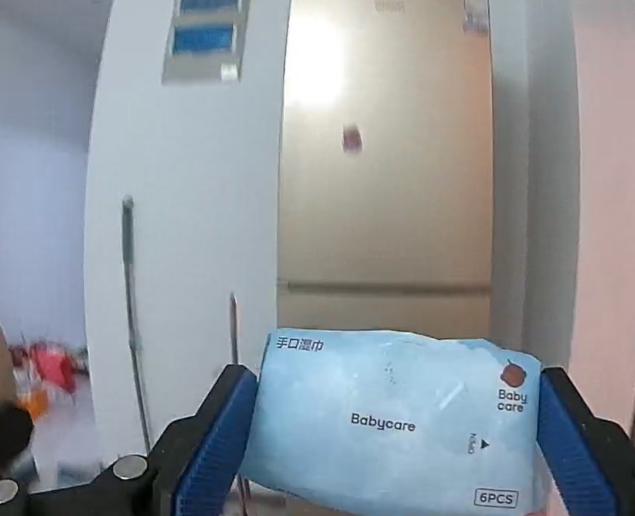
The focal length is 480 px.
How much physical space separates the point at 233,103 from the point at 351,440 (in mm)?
1719

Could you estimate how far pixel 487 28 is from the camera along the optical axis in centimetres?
106.0

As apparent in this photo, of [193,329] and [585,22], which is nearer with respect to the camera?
[585,22]

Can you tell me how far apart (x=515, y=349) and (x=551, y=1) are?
1.234 meters

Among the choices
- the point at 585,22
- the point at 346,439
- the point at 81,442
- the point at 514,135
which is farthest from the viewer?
the point at 81,442

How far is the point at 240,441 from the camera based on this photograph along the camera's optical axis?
4.00 inches

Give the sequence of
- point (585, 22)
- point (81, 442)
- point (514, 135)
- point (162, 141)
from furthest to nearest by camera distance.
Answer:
point (81, 442) > point (162, 141) > point (514, 135) > point (585, 22)

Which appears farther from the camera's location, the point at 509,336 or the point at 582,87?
the point at 509,336

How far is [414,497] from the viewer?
9.7cm

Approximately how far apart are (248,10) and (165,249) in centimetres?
96.3

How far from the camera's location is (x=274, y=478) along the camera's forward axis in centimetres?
10.5

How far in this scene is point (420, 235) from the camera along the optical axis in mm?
1108

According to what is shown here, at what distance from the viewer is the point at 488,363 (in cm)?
10.5

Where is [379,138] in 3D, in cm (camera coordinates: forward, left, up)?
(111.0, -14.5, 28.8)

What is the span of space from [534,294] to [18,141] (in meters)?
3.219

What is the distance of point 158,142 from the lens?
1.724m

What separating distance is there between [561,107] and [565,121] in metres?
0.060

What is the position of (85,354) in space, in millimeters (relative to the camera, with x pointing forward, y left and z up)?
(3453, 1886, -767)

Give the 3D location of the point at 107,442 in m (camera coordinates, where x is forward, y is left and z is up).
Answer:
(1.820, 0.934, -0.788)

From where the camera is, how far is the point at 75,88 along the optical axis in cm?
321.5

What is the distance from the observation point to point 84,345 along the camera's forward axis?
11.402 ft

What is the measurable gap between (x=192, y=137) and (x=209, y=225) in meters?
0.337

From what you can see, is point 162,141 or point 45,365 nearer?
point 162,141
